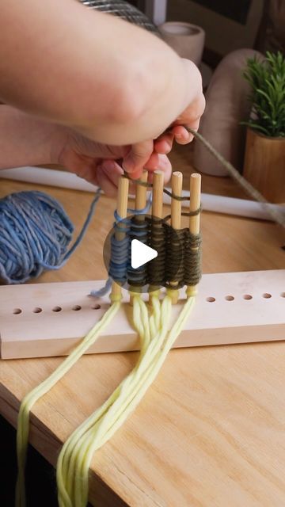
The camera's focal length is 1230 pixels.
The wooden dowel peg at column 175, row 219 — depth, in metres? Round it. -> 1.06 m
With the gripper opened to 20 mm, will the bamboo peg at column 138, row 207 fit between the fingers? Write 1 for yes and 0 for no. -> 1
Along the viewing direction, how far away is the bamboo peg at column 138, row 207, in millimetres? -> 1056 mm
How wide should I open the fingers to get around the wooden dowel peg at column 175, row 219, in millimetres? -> 7 mm
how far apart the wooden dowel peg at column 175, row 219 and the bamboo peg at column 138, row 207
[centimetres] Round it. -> 3 cm
